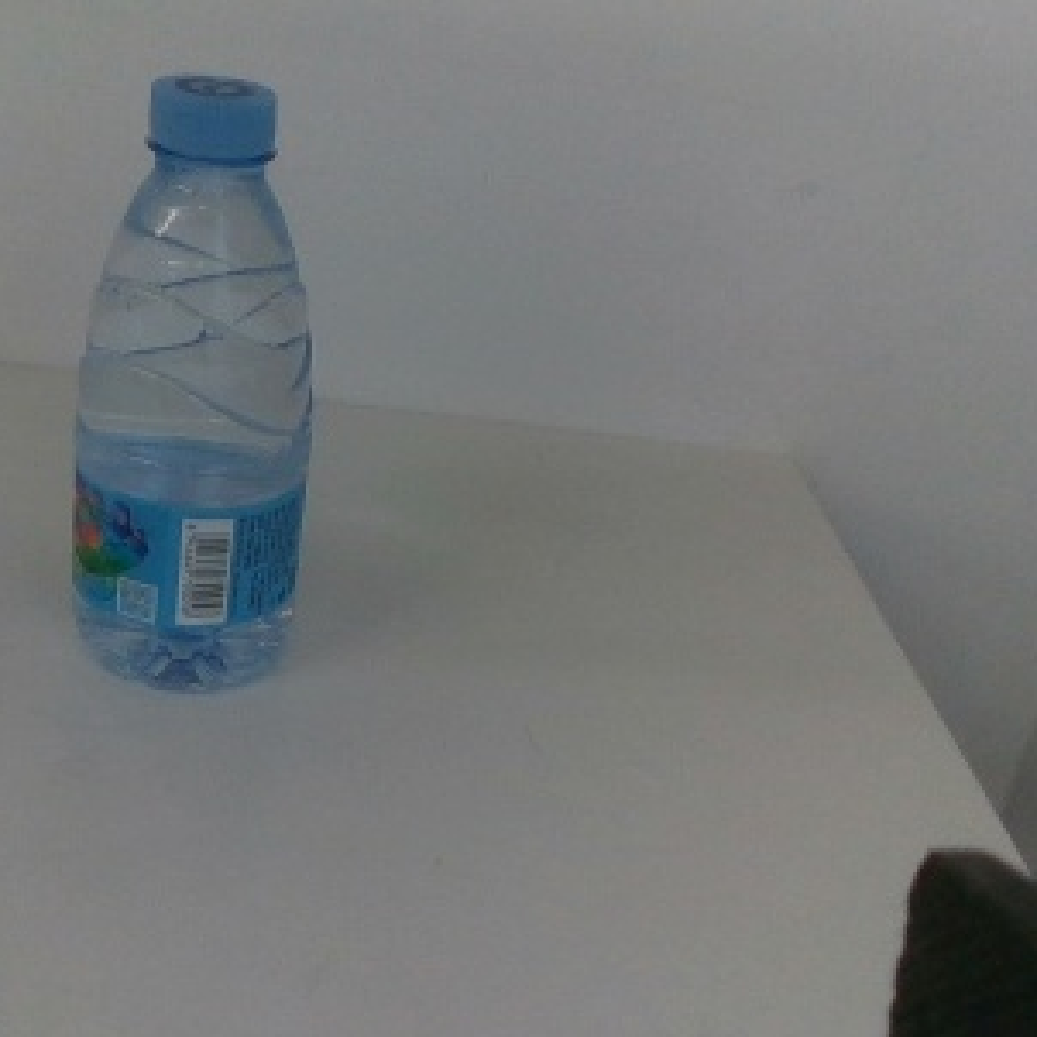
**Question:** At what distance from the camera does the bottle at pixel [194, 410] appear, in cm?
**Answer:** From the lens, the bottle at pixel [194, 410] is about 41.8 cm away.

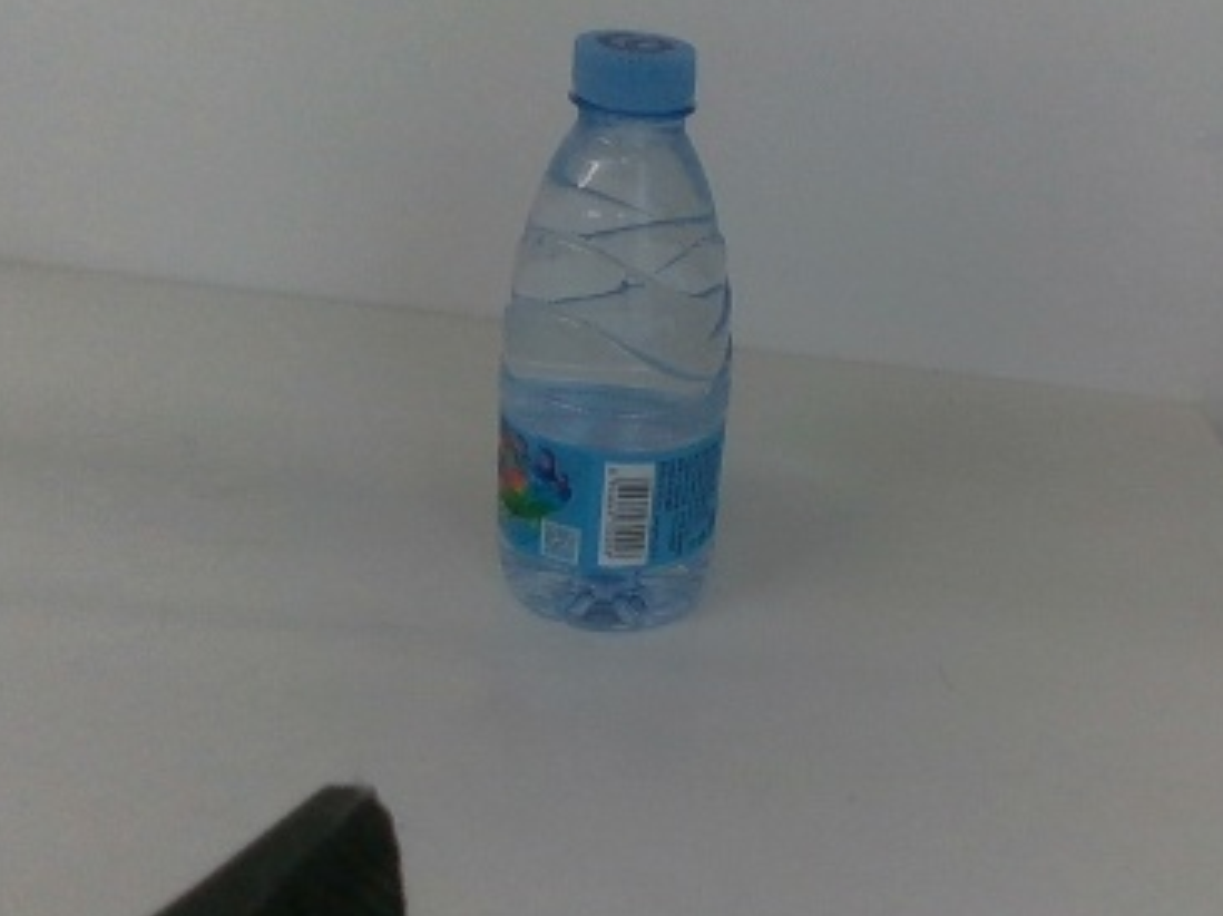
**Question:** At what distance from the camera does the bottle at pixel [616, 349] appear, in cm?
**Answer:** From the lens, the bottle at pixel [616, 349] is about 41.7 cm away.

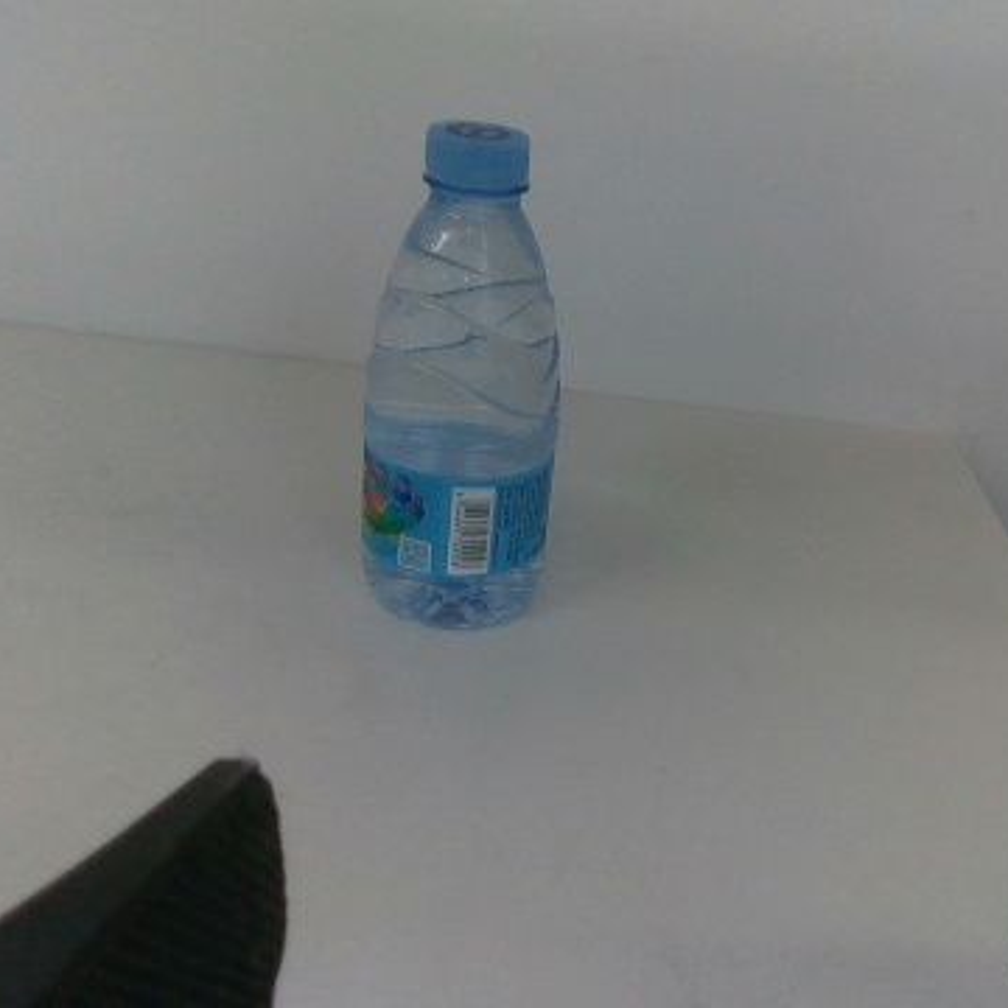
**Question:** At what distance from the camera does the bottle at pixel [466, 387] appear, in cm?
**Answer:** From the lens, the bottle at pixel [466, 387] is about 41.6 cm away.

